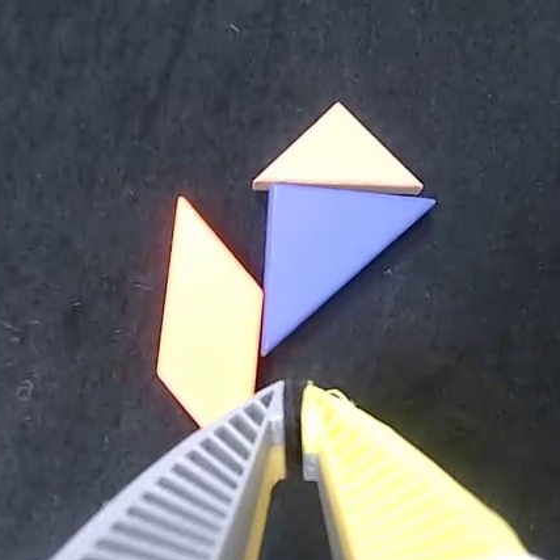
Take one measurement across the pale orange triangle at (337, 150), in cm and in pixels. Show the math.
True size ≈ 2.5 cm
Edges: (337, 188), (339, 103)
Size in pixels = √((339 - 337)² + (188 - 103)²) = 85 px
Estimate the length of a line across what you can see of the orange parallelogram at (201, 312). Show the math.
True size ≈ 2.6 cm
Edges: (163, 308), (260, 318)
Size in pixels = √((260 - 163)² + (318 - 308)²) = 98 px
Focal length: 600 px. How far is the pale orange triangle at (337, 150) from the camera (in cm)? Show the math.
Distance from the camera = focal length × true size / size in pixels = 600 × 2.5 / 85 = 17.6 cm
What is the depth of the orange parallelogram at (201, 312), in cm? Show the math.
Distance from the camera = focal length × true size / size in pixels = 600 × 2.6 / 98 = 15.9 cm
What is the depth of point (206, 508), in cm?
9.2
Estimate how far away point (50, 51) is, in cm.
16.8
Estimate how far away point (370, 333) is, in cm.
17.0
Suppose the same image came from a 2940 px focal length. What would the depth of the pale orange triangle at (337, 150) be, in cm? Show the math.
Distance from the camera = focal length × true size / size in pixels = 2940 × 2.5 / 85 = 86.5 cm
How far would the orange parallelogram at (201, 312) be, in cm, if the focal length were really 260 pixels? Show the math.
Distance from the camera = focal length × true size / size in pixels = 260 × 2.6 / 98 = 6.9 cm
